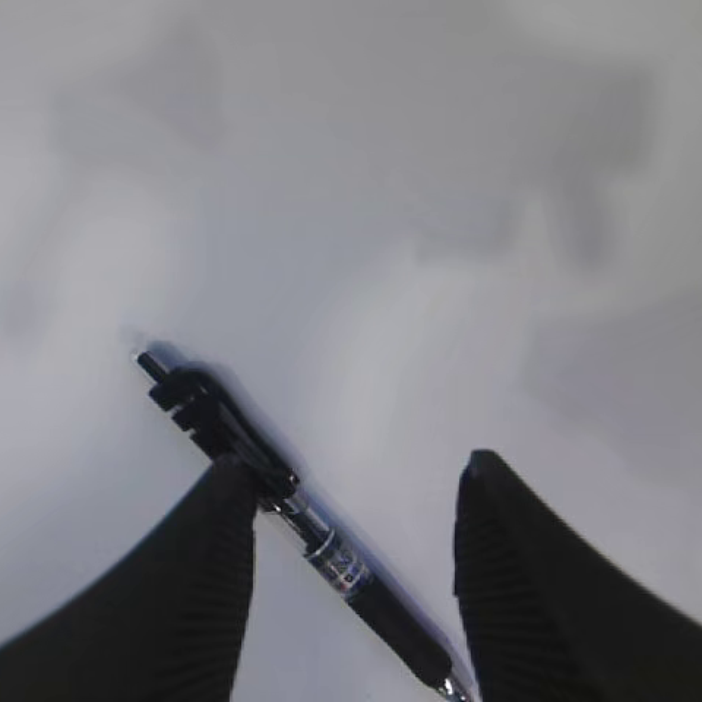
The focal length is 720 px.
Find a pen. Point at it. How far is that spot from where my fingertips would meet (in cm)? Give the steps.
Where the fingertips would meet: pixel (349, 473), depth ≈ 12.1 cm
Pen: pixel (187, 391), depth ≈ 20.1 cm
Forward = object depth − fingertip depth = 20.1 − 12.1 = 8.0 cm
Right of the fingertips ≈ -4.6 cm
Down from the fingertips ≈ -0.6 cm
Total distance = √(forward² + right² + down²) = √(8.0² + (-4.6)² + (-0.6)²) = 9.2 cm
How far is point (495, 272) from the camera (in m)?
0.205
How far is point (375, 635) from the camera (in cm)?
22.5
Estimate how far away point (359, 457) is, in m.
0.214
